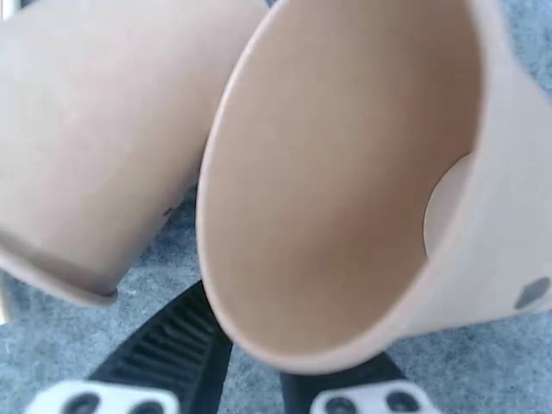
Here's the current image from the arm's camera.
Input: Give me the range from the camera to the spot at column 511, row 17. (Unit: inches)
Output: 5.9 inches
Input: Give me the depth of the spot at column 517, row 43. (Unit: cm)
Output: 14.8 centimeters
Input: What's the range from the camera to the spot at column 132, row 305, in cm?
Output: 13.8 centimeters
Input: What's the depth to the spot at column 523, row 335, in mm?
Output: 138 millimeters
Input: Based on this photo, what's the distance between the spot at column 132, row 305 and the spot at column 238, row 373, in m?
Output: 0.044 meters
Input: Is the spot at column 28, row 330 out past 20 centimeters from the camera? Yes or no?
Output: no
